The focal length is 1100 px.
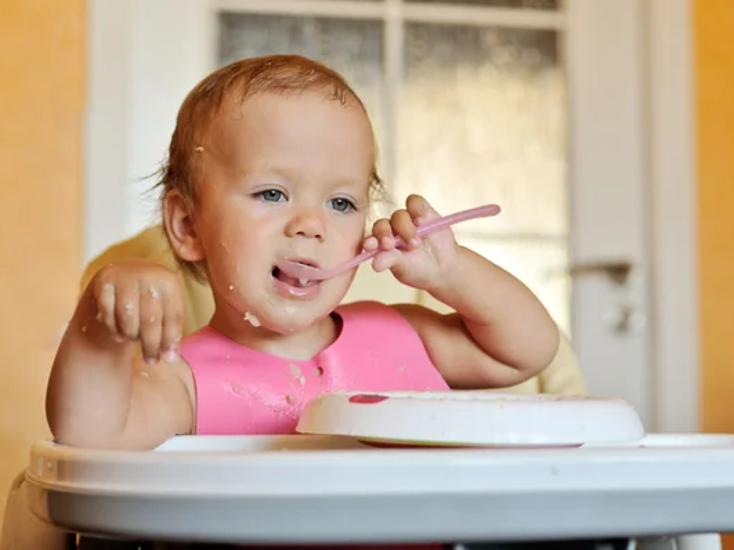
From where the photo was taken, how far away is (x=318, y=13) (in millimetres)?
2085

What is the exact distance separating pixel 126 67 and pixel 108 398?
4.49 ft

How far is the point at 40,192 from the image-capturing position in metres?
1.90

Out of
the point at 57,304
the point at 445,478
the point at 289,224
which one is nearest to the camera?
the point at 445,478

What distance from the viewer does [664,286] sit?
216 cm

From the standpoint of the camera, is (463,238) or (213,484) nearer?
(213,484)

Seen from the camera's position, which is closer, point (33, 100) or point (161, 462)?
point (161, 462)

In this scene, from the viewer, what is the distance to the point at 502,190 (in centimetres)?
213

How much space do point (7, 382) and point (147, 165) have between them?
451 mm

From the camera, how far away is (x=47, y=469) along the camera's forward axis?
1.94 ft

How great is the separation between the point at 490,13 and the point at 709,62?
1.50 ft

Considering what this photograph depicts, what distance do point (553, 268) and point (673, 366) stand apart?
302mm

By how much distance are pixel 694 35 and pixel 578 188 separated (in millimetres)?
395

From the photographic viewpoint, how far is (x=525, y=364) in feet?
3.19

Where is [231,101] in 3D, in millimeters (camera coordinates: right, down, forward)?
(-108, -138, 877)

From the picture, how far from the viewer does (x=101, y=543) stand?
0.65 metres

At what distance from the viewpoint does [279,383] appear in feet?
2.89

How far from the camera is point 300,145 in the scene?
848mm

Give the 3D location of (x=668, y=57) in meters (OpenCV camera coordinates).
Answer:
(0.60, -0.43, 2.20)

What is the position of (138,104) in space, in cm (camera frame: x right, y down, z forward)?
(-41, -31, 199)

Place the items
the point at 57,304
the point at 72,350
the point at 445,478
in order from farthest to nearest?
the point at 57,304, the point at 72,350, the point at 445,478

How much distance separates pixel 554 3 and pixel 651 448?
5.80 feet

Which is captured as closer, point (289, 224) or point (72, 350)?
point (72, 350)
